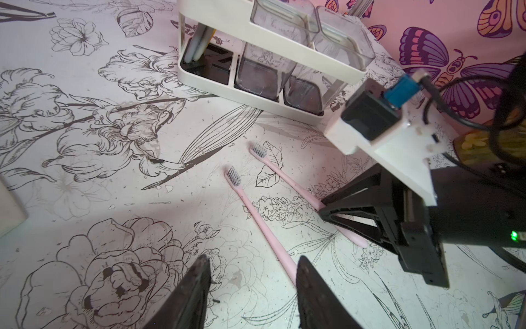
depth reading for the toothbrush near [258, 151] - 9 inches
